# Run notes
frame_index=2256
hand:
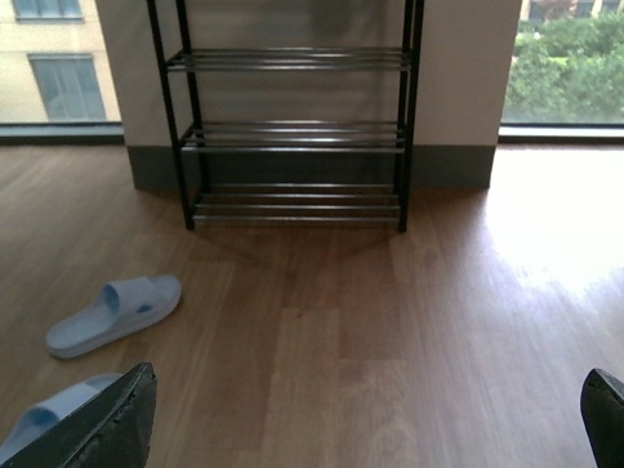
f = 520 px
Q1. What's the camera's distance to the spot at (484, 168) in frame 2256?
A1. around 131 cm

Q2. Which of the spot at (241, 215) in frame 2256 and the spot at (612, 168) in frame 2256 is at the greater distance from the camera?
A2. the spot at (612, 168) in frame 2256

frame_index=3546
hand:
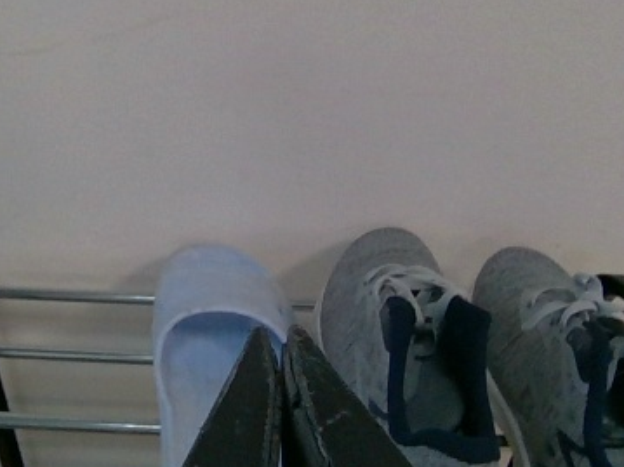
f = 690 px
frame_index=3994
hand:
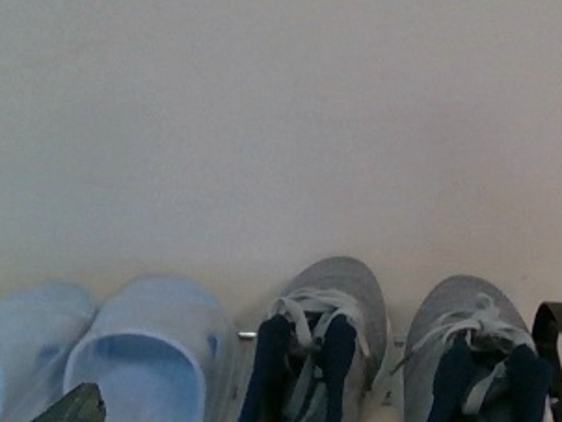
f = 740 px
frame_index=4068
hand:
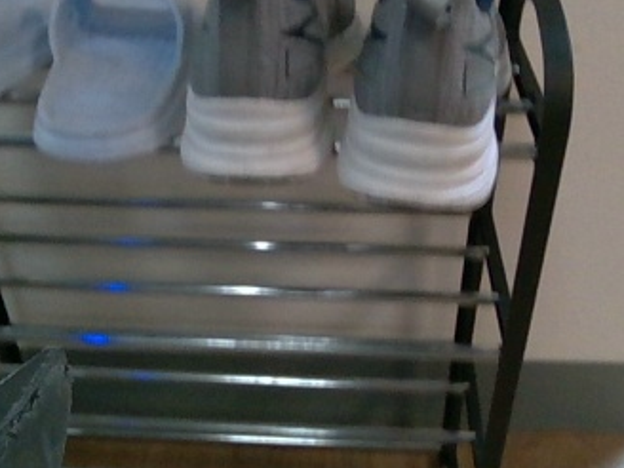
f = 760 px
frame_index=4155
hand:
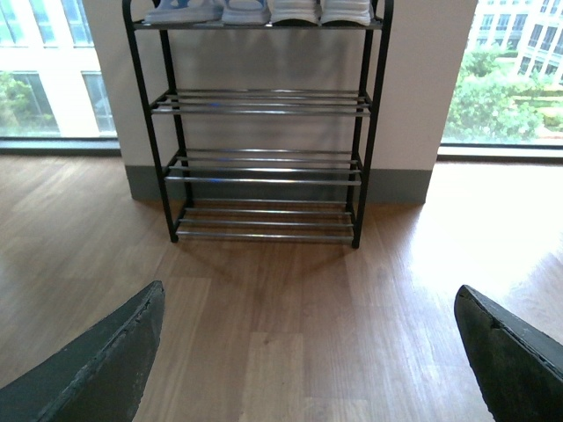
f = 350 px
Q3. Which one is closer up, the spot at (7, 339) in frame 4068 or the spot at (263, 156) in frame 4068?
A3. the spot at (263, 156) in frame 4068

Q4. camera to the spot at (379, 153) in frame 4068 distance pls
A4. around 38 cm

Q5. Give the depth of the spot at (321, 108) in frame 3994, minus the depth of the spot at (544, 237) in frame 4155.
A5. -48 cm

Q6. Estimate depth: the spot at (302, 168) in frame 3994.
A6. around 51 cm

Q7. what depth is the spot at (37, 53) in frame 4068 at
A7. around 47 cm

